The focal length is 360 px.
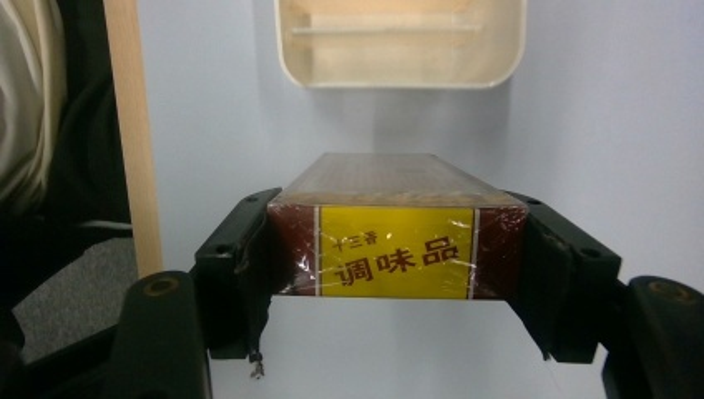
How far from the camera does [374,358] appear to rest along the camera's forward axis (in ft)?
1.121

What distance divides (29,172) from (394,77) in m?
0.357

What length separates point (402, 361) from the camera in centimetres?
34.3

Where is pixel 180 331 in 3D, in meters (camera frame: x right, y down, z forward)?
(-0.026, 0.020, 0.054)

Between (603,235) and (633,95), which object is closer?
(633,95)

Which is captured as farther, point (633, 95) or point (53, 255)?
point (53, 255)

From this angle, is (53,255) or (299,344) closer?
(299,344)

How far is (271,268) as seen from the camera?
0.077 m

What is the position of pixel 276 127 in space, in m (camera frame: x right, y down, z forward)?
(-0.062, -0.059, 0.297)

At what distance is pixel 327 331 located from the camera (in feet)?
1.098

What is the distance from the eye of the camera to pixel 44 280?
41.2cm

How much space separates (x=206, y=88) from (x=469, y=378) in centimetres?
35.4

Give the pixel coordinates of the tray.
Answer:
[402,77]

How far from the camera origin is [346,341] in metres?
0.337

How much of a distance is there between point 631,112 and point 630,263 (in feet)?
0.448

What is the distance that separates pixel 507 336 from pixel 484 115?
207 millimetres

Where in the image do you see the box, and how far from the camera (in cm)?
[397,241], 7.2 cm

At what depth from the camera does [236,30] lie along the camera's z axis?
281 mm

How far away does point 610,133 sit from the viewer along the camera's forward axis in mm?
304
